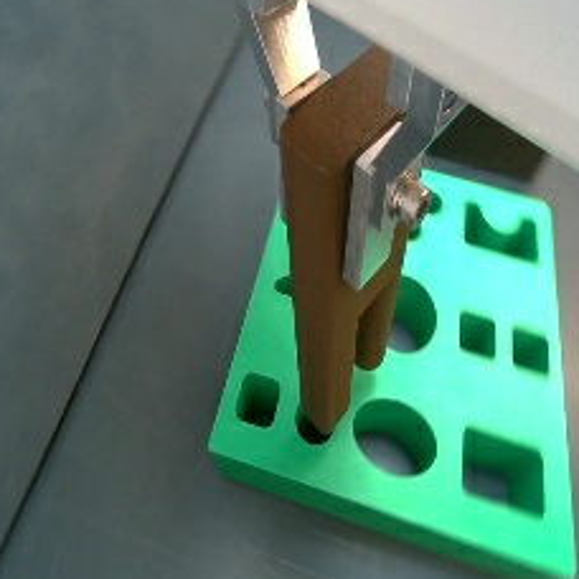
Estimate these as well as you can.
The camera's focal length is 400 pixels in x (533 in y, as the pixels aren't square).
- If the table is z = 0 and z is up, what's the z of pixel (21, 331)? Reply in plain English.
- It's 44 millimeters up.
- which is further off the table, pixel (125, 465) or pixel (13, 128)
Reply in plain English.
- Pixel (13, 128) is higher.
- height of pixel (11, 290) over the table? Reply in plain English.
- Its height is 58 millimeters.
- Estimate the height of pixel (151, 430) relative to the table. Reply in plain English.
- Its height is 0 millimeters.
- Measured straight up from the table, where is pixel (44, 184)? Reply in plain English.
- Its height is 70 millimeters.
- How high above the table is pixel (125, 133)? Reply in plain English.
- Its height is 47 millimeters.
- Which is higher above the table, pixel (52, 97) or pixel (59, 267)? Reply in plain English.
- Pixel (52, 97) is higher.
